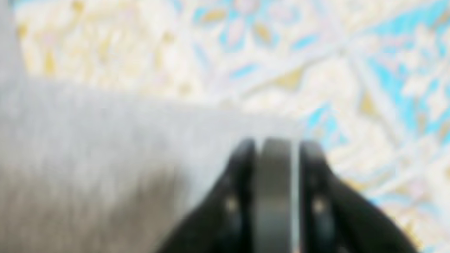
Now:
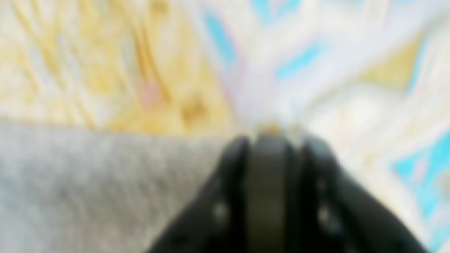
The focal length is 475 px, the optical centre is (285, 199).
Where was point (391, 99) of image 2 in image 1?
[289, 93]
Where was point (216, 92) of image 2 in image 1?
[198, 81]
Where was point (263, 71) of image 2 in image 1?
[224, 75]
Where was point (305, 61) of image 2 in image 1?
[246, 73]
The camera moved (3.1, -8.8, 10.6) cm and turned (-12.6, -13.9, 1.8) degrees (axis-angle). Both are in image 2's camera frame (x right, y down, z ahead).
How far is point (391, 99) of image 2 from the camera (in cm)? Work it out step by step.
Same point in image 1: (289, 93)
Lens distortion: small
With the camera's turn undone = (289, 93) rotated by (12.6, 13.9, -1.8) degrees = (407, -33)
Disparity in y = -33 − 99 = -132 px
Pixels from centre = -33 − 199 = -232 px
Depth = (focal length × move down − pixels from centre × move ahead) / disparity = (475 × (-8.8) − (-232) × 10.6) / (-132) = (-4180 − (-2459.2)) / (-132) = -1720.8 / (-132) = 13.0 cm
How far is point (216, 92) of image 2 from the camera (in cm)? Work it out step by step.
Same point in image 1: (198, 81)
Lens distortion: small
With the camera's turn undone = (198, 81) rotated by (12.6, 13.9, -1.8) degrees = (307, -34)
Disparity in y = -34 − 92 = -126 px
Pixels from centre = -34 − 199 = -233 px
Depth = (focal length × move down − pixels from centre × move ahead) / disparity = (475 × (-8.8) − (-233) × 10.6) / (-126) = (-4180 − (-2469.8)) / (-126) = -1710.2 / (-126) = 13.6 cm
